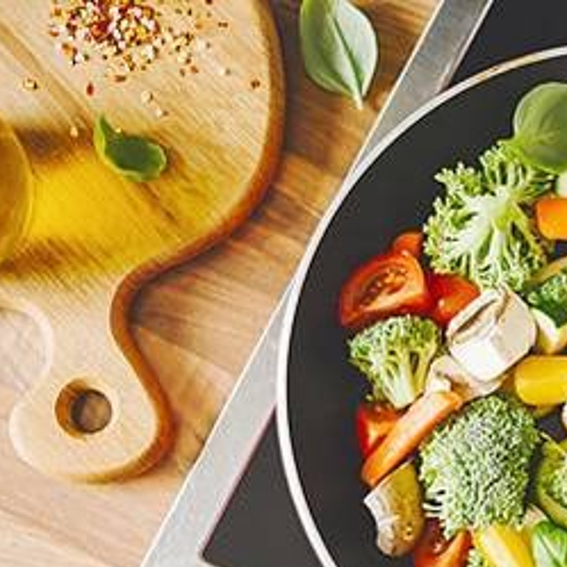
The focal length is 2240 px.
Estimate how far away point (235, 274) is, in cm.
93.6
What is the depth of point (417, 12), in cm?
94.7
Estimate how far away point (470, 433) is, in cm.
87.0
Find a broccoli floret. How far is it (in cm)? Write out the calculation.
Pixel: (488, 222)
Endpoints: (479, 285), (504, 142)
Apparent size = sqrt((504 - 479)^2 + (285 - 142)^2) = 145 px
True size ≈ 5.8 cm
Distance = focal length * true size / apparent size = 2240 * 5.8 / 145 = 89.6 cm
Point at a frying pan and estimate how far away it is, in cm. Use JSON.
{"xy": [333, 397], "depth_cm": 88.6}
